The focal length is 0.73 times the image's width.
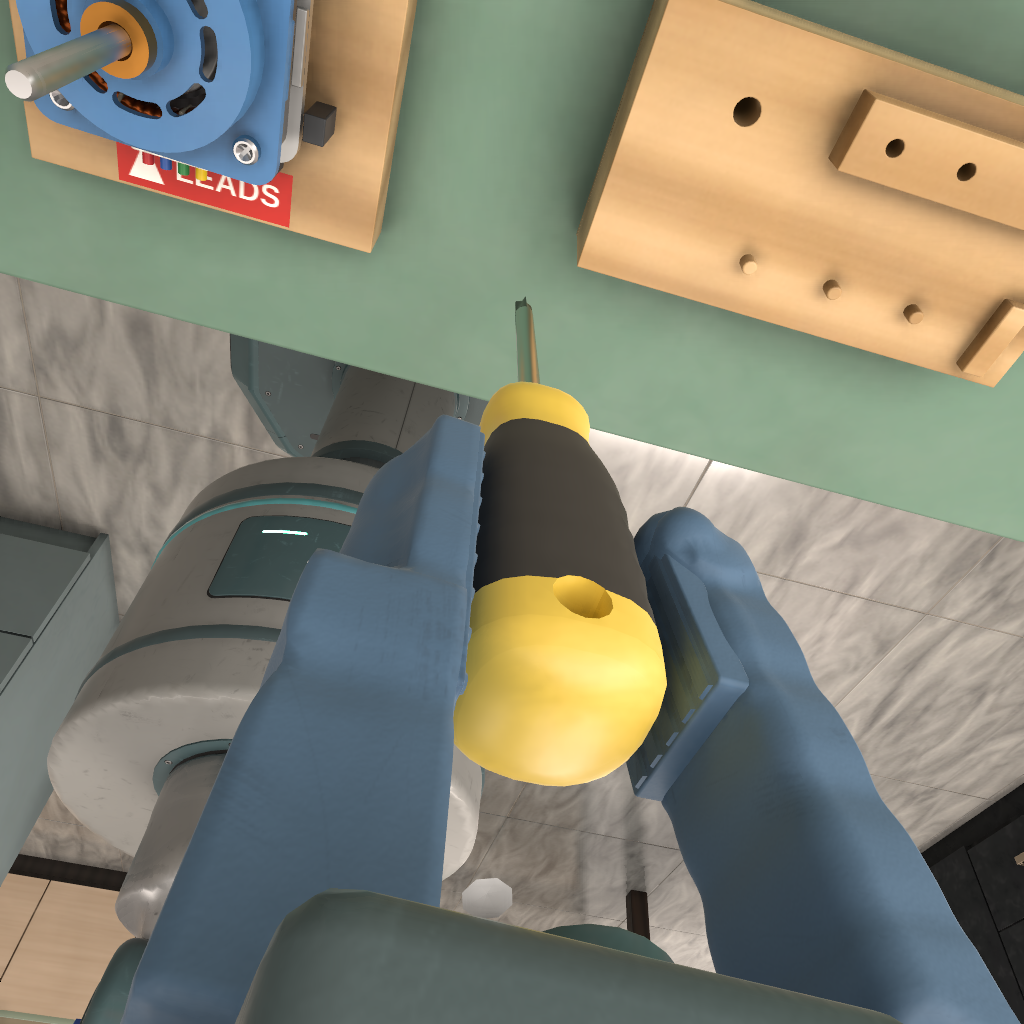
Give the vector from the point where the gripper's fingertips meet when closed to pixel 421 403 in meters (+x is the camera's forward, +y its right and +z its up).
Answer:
(0.807, -0.104, 0.134)

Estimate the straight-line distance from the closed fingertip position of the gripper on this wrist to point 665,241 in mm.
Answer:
200

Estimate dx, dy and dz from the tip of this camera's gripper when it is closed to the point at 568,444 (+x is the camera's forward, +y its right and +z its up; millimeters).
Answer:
(1, 21, 11)

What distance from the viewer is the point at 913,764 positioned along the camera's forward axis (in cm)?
199.7

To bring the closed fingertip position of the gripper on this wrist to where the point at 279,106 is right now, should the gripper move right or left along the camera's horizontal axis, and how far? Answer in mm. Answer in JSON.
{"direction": "left", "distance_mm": 67}

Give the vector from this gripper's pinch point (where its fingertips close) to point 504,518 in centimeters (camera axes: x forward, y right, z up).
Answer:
(-2.7, 0.9, -0.4)

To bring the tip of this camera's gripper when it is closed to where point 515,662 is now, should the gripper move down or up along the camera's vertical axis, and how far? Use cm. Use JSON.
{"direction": "down", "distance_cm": 2.2}

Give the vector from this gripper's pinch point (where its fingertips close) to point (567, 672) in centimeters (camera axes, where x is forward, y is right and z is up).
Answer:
(-5.1, 1.7, -2.4)

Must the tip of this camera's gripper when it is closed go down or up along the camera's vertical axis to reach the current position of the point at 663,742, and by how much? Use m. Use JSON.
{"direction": "down", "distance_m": 0.038}

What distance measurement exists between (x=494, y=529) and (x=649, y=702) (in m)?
0.036

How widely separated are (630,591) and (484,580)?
0.022 meters

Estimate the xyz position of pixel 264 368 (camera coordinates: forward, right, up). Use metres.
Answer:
(1.079, -0.351, 0.203)

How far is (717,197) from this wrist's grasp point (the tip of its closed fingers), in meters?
0.204

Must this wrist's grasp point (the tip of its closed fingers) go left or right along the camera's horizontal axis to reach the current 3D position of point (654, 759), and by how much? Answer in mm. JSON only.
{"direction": "right", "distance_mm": 32}

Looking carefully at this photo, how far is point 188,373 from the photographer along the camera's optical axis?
1330mm

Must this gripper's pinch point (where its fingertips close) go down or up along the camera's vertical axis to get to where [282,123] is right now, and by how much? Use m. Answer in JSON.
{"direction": "up", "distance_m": 0.129}

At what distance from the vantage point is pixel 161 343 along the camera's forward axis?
1.294 m

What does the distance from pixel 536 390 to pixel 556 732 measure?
93 millimetres

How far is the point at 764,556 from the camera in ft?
5.037

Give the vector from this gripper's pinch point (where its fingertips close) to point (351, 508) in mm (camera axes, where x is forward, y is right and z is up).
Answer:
(498, -127, 0)
